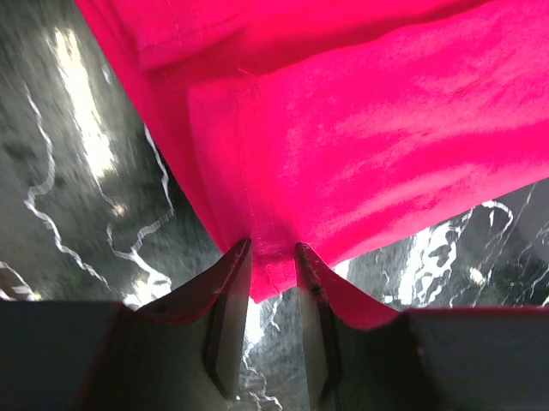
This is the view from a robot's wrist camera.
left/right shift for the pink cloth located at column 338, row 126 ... right 1.1 in
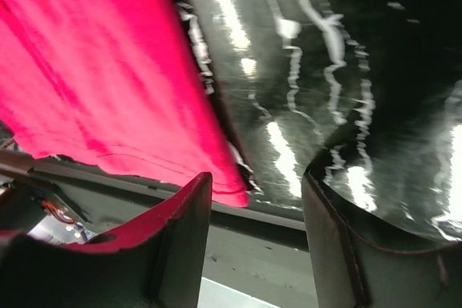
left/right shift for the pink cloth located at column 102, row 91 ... left 3.3 in
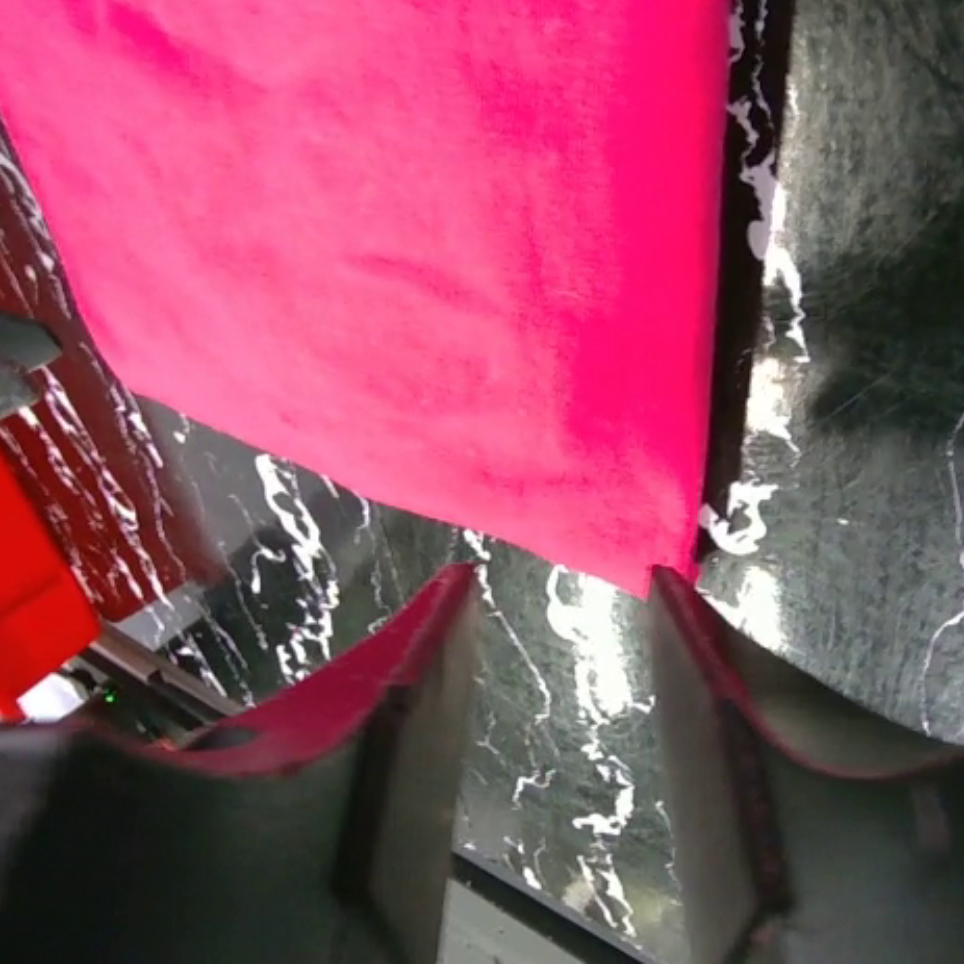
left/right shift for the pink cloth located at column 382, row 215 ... left 1.4 in
